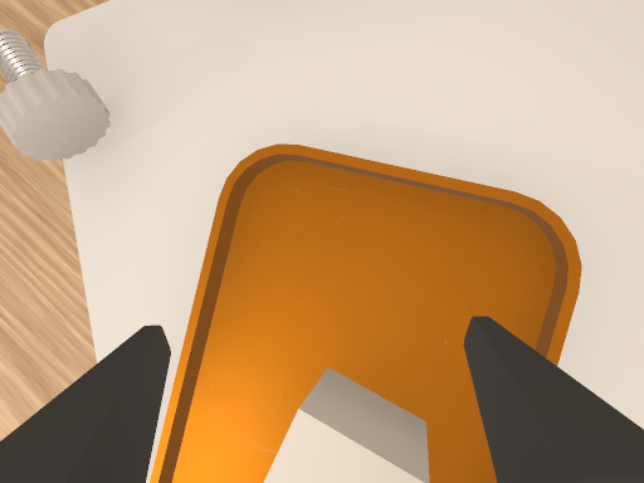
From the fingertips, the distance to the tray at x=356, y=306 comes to 5.3 centimetres.
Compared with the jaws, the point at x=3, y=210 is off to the left.
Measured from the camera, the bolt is 15.4 centimetres away.
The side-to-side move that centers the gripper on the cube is 0.9 centimetres right.
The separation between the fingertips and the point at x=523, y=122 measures 10.8 centimetres.
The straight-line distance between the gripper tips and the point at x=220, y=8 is 14.8 centimetres.
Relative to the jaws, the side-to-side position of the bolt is 10.1 centimetres left.
